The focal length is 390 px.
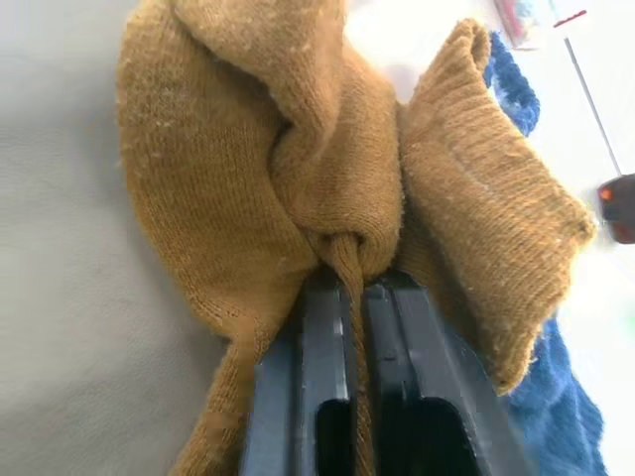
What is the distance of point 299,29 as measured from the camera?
0.063 m

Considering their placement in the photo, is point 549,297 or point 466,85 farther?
point 466,85

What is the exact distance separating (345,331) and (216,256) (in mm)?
32

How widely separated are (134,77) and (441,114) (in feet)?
0.213

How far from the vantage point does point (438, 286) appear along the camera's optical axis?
0.091 metres

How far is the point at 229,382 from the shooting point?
78 millimetres

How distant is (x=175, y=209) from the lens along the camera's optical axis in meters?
0.078

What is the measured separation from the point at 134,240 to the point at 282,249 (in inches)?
1.22

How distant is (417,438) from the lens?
61 millimetres

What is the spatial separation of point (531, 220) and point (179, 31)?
2.83 inches

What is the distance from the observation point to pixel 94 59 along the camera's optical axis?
0.282 ft

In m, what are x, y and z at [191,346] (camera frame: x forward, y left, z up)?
(0.084, 0.026, -0.023)

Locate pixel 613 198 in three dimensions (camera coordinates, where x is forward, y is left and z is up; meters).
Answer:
(0.358, -0.279, 0.036)

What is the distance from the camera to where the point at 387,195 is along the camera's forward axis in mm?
88

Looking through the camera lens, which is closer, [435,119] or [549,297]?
[549,297]

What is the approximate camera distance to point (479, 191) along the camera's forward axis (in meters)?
0.077

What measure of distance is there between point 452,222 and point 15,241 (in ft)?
0.276

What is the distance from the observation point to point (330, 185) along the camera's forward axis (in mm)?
87

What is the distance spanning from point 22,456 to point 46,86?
0.227 ft

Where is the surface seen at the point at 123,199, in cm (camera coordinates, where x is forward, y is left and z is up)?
(8.0, 3.9, 0.8)
